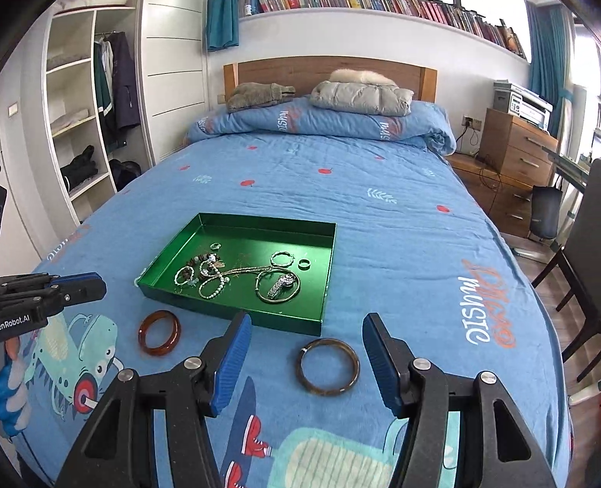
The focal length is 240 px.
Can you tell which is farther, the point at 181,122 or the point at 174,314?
the point at 181,122

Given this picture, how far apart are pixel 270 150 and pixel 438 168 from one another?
735 mm

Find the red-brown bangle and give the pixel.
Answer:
(159, 332)

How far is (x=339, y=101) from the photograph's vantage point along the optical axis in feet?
3.504

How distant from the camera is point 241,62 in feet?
4.630

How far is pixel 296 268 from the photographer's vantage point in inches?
15.37

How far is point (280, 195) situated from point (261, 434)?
1.761ft

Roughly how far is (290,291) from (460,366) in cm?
26.9

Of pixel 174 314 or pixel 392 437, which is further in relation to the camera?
pixel 174 314

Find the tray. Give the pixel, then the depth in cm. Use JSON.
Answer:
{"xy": [290, 324], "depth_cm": 28.5}

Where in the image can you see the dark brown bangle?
[327, 367]

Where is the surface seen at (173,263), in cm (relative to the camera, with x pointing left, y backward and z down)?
(23.9, -40.4, 3.4)

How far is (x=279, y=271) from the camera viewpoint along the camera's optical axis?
38.4 cm

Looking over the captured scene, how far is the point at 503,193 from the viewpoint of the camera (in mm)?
1143

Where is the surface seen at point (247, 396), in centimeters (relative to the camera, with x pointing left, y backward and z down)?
(6.2, -22.7, 17.2)

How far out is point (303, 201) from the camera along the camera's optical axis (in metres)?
0.588

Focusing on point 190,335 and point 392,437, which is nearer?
point 392,437

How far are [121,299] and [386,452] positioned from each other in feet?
1.511

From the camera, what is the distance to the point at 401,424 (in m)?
0.190

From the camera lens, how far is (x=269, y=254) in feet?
1.376
